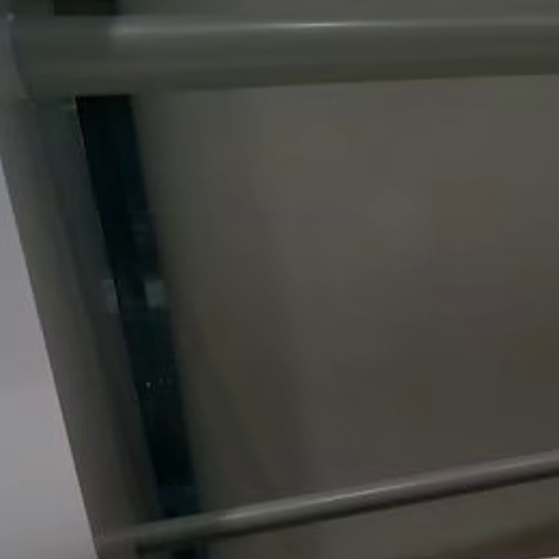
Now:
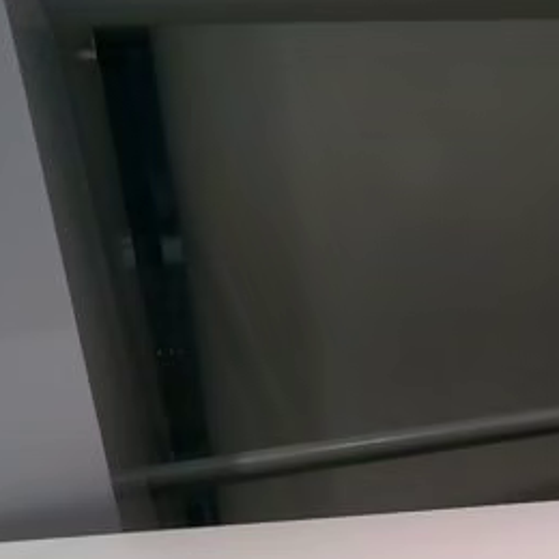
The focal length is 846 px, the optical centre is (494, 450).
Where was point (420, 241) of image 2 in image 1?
[404, 289]
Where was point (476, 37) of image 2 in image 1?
[454, 88]
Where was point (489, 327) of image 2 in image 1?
[474, 371]
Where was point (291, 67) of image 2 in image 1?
[272, 122]
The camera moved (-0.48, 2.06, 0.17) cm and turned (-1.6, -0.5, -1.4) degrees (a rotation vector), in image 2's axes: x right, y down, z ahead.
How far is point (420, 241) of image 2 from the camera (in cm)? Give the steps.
Match in image 1: (404, 289)
Lens distortion: small
With the camera's turn undone = (404, 289) rotated by (1.6, 0.5, 1.4) degrees = (415, 262)
Parallax in y = 262 - 241 = 21 px
Pixels from centre = 262 - 450 = -188 px
Depth = (focal length * move down - pixels from centre * move ahead) / parallax = (846 * 2.06 - (-188) * 0.17) / 21 = (1742.76 - (-31.96)) / 21 = 1774.72 / 21 = 84.5 cm
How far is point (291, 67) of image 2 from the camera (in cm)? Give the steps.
Match in image 1: (272, 122)
Lens distortion: small
With the camera's turn undone = (272, 122) rotated by (1.6, 0.5, 1.4) degrees = (286, 90)
Parallax in y = 90 - 67 = 23 px
Pixels from centre = 90 - 450 = -360 px
Depth = (focal length * move down - pixels from centre * move ahead) / parallax = (846 * 2.06 - (-360) * 0.17) / 23 = (1742.76 - (-61.2)) / 23 = 1803.96 / 23 = 78.4 cm
